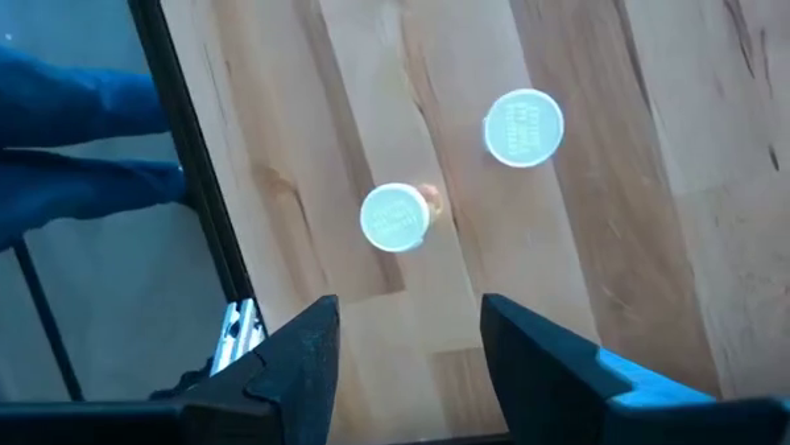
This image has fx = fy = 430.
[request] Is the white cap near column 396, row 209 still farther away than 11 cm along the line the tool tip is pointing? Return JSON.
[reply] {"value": false}
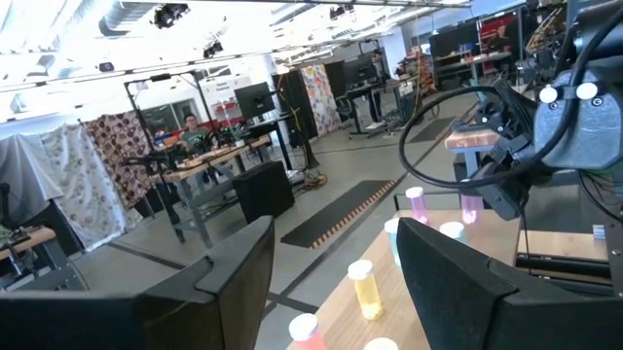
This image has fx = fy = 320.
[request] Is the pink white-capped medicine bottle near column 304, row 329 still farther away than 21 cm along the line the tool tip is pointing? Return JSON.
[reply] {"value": false}
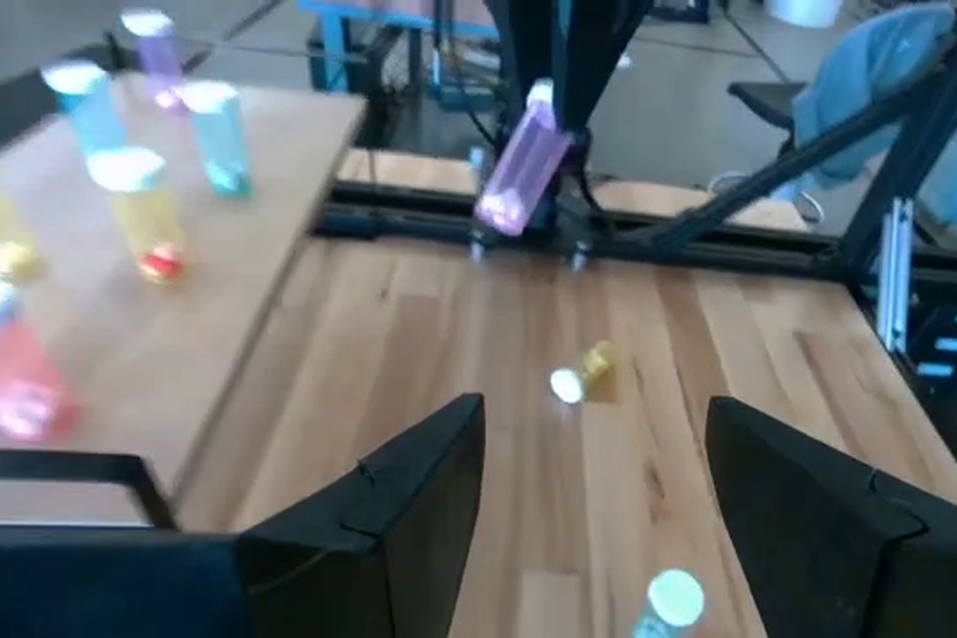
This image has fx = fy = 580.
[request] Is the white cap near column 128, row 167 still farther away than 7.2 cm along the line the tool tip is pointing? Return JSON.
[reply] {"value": true}
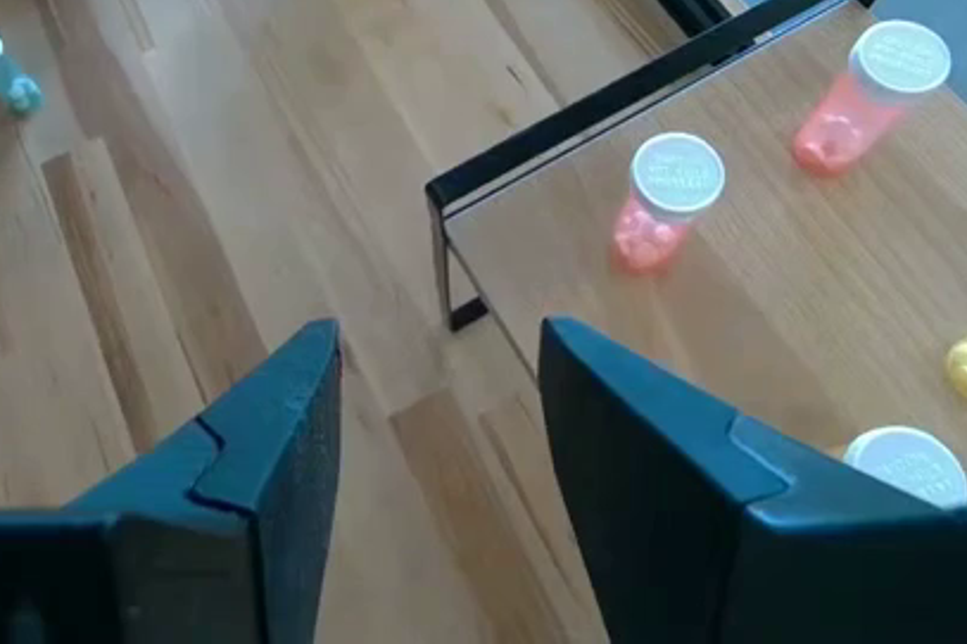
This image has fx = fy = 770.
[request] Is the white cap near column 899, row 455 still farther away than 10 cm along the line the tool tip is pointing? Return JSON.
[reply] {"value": false}
